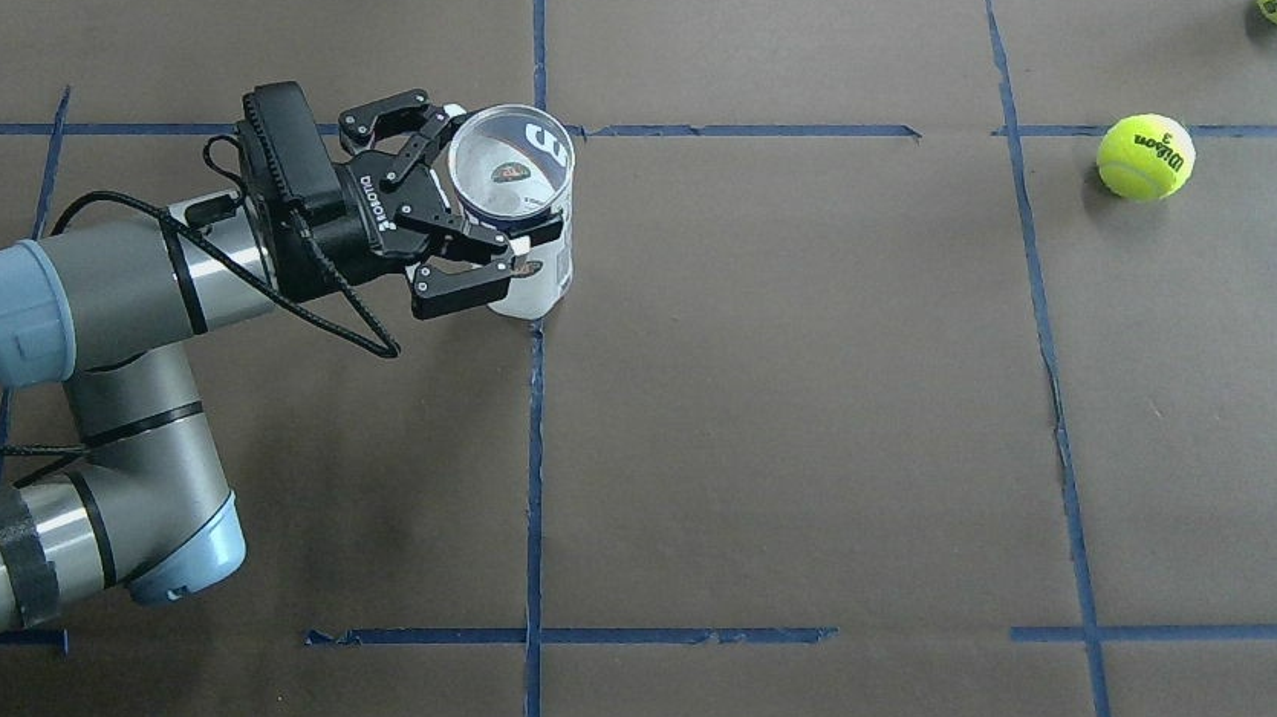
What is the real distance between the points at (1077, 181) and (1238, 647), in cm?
36.7
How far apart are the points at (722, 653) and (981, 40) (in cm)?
56.0
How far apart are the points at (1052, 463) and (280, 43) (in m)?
0.710
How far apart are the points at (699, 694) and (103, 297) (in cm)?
47.5
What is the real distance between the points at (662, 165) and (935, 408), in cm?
28.7
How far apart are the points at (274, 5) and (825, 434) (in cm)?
58.8
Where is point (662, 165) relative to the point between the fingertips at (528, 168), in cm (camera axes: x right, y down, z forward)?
10.5, -2.0, 21.0
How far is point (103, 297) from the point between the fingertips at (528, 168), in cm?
26.1
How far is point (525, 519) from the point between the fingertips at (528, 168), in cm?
27.0
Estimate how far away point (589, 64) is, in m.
0.923
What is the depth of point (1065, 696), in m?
0.743
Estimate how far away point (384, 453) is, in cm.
80.0
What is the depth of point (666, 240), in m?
0.862
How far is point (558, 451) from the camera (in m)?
0.797
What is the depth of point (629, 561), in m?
0.776
